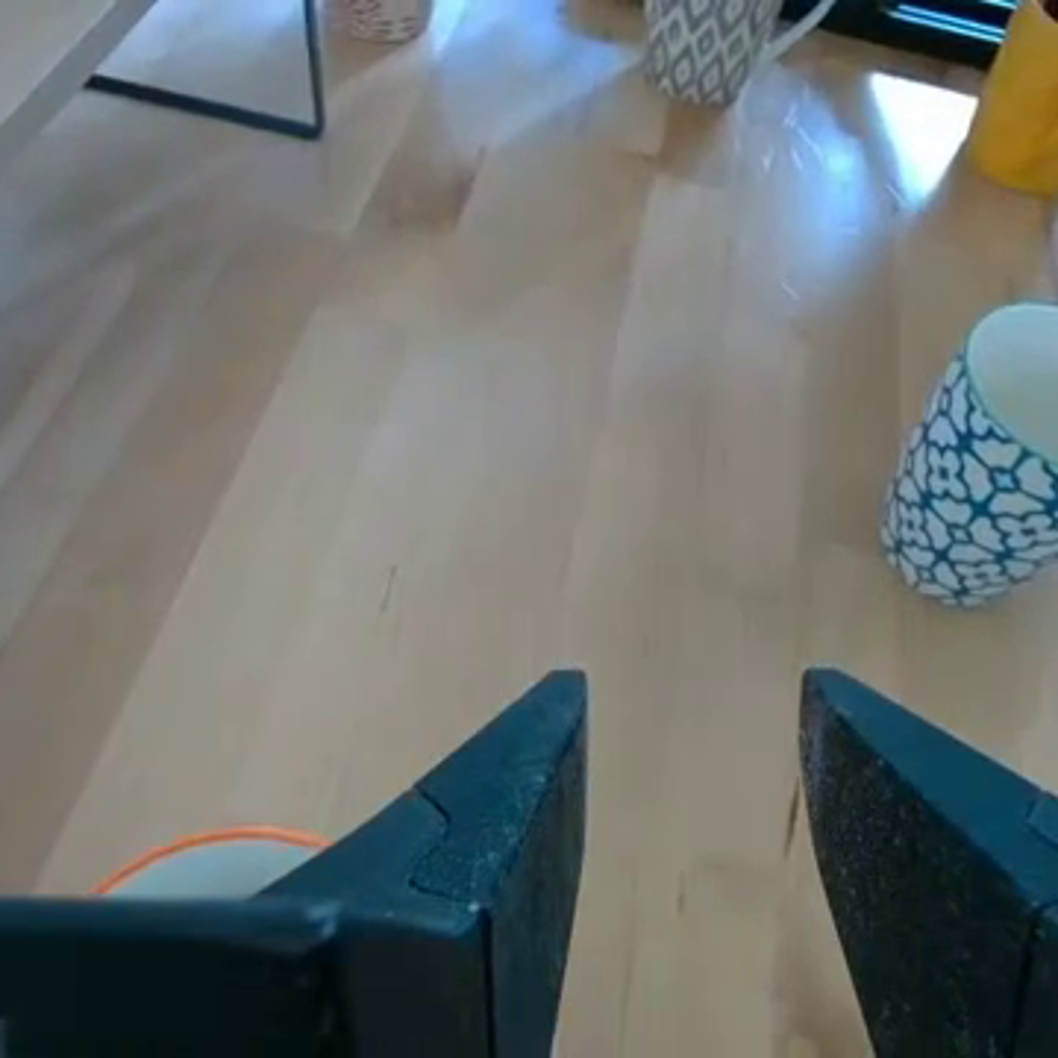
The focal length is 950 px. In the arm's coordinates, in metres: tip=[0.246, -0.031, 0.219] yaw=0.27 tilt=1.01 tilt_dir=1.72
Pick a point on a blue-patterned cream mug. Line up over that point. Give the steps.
Blue-patterned cream mug: at (1041, 489)
Going straight down, the gripper lands at: (503, 1046)
Error right in the picture ≈ 0.164 m
Error up in the picture ≈ 0.159 m
Picture right, in the arm's axes = (cos(yaw), sin(yaw)) = (cos(0.27), sin(0.27)) = (0.964, 0.267)
Picture up, in the arm's axes = (-sin(yaw), cos(yaw)) = (-0.267, 0.964)
Move = error right * picture right + error up * picture up = 0.164 * (0.964, 0.267) + 0.159 * (-0.267, 0.964) = (0.116, 0.197) m
New position = tip + move = (0.246, -0.031) + (0.116, 0.197) = (0.362, 0.166) m
Distance to move = sqrt(0.116^2 + 0.197^2) = 0.229 m
Lined up before moving (within 0.02 m)? 0.229 >= 0.02, so no
